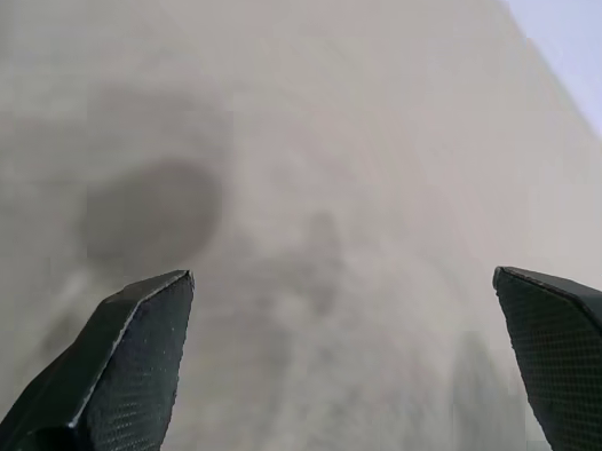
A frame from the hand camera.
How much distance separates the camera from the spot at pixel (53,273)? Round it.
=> Around 12 cm
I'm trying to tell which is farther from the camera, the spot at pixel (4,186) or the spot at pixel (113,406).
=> The spot at pixel (4,186)
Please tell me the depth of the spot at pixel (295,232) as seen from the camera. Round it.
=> Around 19 cm
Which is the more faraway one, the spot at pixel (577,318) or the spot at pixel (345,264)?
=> The spot at pixel (345,264)
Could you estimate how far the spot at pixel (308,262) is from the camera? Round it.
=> Around 19 cm
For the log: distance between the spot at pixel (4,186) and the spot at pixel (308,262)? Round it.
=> Around 11 cm
